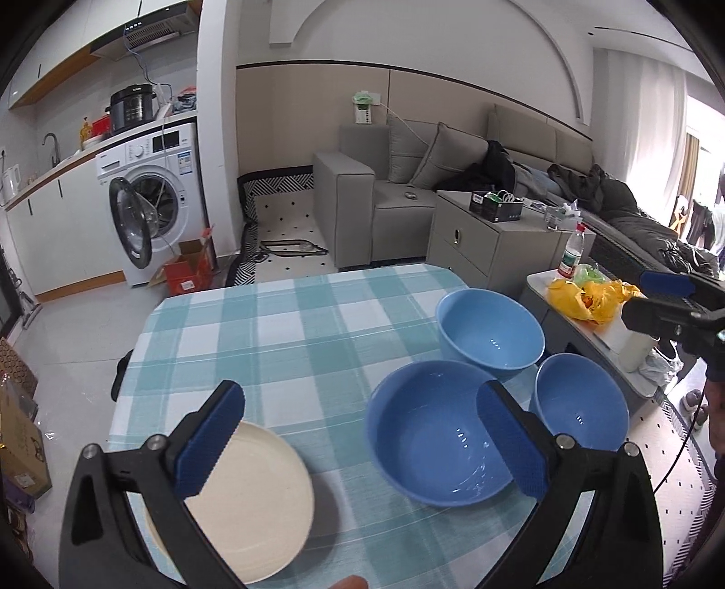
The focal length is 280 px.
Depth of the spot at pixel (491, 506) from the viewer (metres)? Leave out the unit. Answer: 0.230
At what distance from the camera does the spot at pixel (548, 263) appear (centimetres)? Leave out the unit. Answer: 94.4
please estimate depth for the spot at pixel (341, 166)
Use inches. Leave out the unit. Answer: 49.7
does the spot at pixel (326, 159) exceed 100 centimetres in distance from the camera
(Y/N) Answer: Y.
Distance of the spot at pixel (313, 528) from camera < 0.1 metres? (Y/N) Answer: N.
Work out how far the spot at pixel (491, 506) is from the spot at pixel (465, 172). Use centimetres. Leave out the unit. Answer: 168.5
